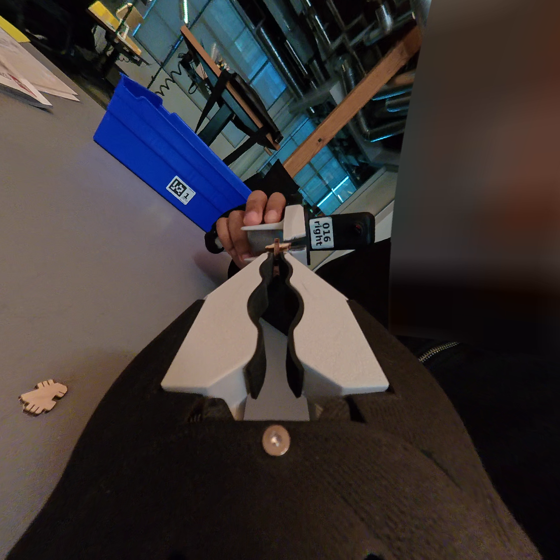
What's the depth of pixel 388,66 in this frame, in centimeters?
241 cm or so.
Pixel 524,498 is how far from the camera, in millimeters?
About 174 mm from the camera.
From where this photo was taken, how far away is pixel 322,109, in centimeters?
I'd say 462 cm.
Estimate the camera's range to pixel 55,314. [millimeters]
Pixel 55,314 sits about 149 mm away.
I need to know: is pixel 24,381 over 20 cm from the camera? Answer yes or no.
no
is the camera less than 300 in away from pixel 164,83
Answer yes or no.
yes
